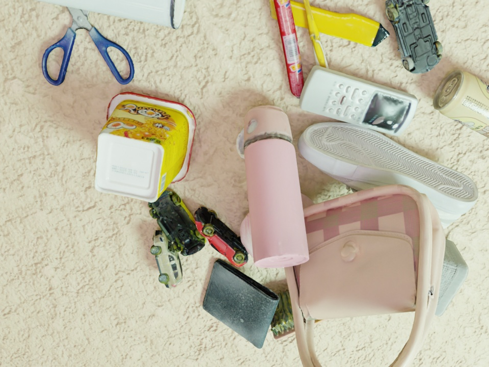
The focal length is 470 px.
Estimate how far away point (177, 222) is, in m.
0.665
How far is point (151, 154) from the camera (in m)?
0.528
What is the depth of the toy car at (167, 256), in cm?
70.1
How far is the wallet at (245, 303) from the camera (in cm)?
71.7
